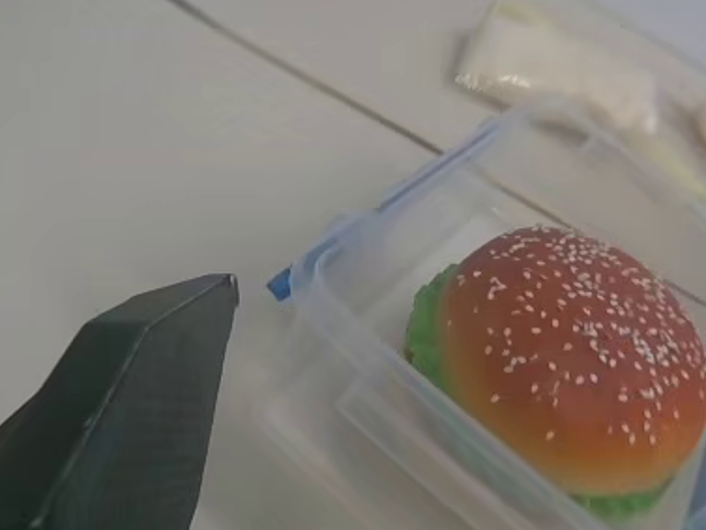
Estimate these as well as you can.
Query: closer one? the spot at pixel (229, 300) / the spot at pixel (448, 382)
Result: the spot at pixel (229, 300)
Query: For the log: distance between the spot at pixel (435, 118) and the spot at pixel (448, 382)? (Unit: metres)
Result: 0.153 m
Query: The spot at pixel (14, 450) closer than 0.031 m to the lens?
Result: nope
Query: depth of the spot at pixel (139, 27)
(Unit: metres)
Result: 0.299 m
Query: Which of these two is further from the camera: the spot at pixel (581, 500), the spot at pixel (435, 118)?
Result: the spot at pixel (435, 118)
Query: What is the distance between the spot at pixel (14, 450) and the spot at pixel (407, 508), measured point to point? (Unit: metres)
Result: 0.145 m
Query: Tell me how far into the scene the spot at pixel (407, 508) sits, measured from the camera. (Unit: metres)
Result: 0.194 m
